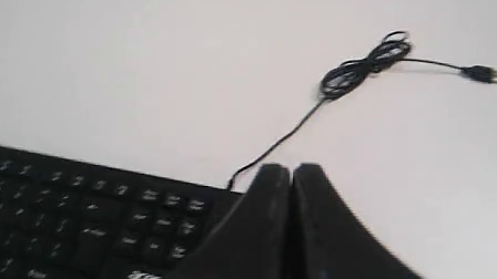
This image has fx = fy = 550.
**Question:** The keyboard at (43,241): nearer than 23 centimeters to the end effector's fingertips? True or false?
**Answer:** false

